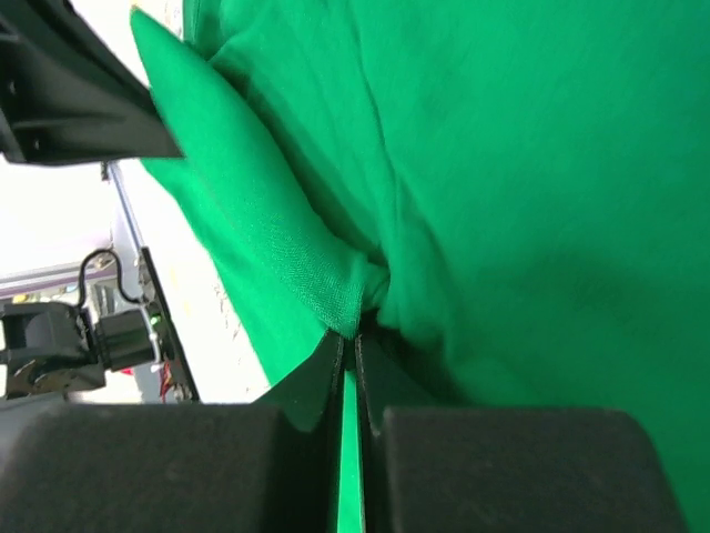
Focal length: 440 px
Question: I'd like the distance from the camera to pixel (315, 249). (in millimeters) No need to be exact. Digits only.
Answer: 140

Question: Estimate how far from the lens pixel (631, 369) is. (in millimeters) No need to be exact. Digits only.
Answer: 84

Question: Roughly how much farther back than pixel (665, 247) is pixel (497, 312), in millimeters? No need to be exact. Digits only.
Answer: 30

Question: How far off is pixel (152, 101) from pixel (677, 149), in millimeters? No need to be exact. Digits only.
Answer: 232

